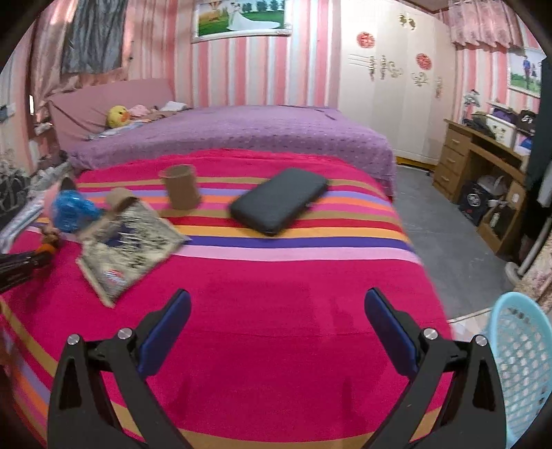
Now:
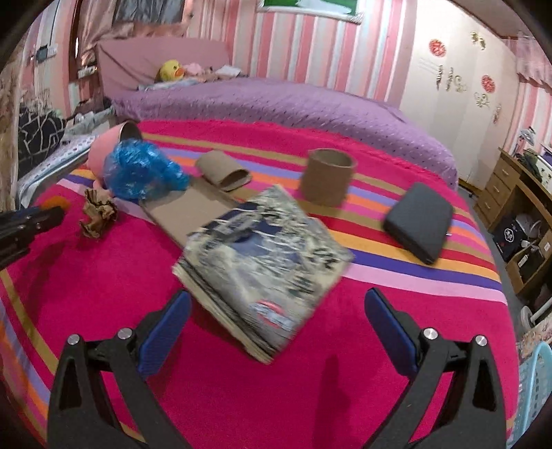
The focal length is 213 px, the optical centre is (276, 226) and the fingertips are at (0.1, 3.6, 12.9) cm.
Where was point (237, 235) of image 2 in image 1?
[108, 236]
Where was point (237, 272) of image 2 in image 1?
[102, 256]
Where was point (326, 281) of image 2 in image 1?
[154, 257]
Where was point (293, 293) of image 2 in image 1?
[131, 265]
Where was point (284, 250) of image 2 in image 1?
[132, 241]
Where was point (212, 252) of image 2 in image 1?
[93, 247]
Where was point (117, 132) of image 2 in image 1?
[58, 186]
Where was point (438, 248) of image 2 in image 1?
[285, 220]
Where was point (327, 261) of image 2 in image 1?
[159, 244]
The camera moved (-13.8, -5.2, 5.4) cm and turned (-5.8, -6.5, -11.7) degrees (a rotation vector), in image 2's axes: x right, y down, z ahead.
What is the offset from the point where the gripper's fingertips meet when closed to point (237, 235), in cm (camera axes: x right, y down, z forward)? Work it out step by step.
Same point in image 1: (108, 236)
Lens distortion: too large to triangulate
Depth: about 15.0 cm
Right of the camera = (x - centre x) * depth / focal length = (237 - 276) * 15.0 / 213 = -2.7 cm
Down from the camera = (y - centre y) * depth / focal length = (235 - 226) * 15.0 / 213 = 0.6 cm
Offset = (right, down, depth) - fingertips = (-2.7, 0.6, 15.0) - (0.1, 3.6, 12.9) = (-2.8, -3.0, 2.1) cm
Between the fingers? no
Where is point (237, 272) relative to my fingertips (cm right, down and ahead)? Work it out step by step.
Same point in image 1: (102, 256)
Lens distortion: too large to triangulate
Depth: about 13.4 cm
Right of the camera: about -2.6 cm
Down from the camera: about 3.0 cm
Offset = (right, down, depth) - fingertips = (-2.6, 3.0, 13.4) - (0.1, 3.6, 12.9) = (-2.7, -0.6, 0.5) cm
Between the fingers? maybe
